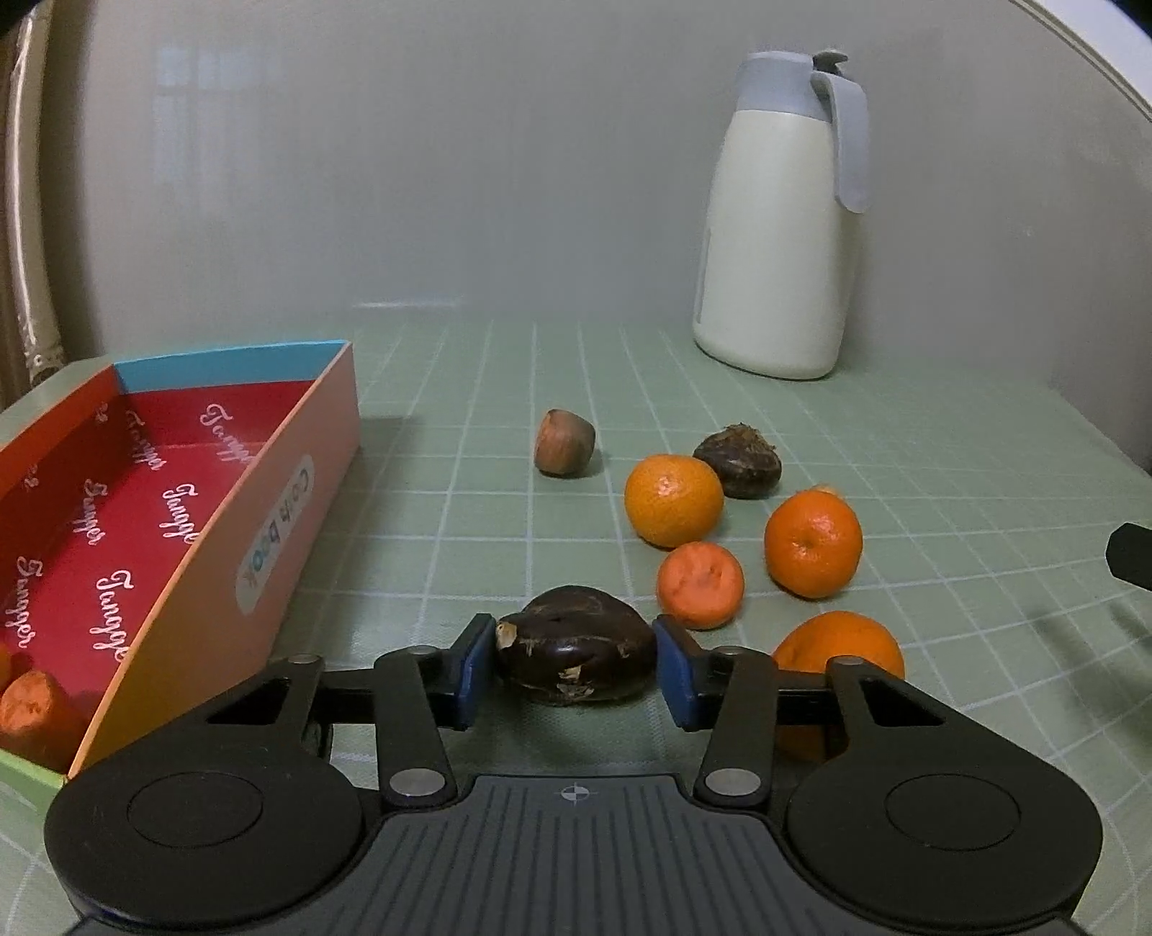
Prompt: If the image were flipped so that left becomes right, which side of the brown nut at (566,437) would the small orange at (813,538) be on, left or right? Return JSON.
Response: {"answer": "left"}

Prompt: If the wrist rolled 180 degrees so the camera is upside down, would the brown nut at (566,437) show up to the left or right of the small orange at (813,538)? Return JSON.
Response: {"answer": "right"}

